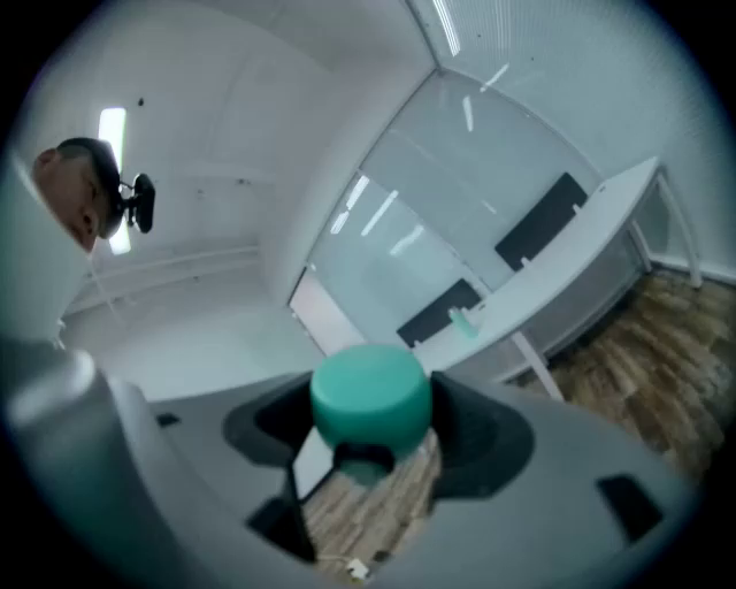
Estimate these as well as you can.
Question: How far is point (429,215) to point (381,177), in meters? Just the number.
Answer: 0.57

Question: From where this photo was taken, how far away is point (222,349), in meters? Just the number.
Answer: 1.78

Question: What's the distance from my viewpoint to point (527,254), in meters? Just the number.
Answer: 0.94

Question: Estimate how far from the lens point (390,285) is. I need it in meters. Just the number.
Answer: 1.61

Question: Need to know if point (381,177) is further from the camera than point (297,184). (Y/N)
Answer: N.

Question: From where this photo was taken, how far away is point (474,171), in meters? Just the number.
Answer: 1.01

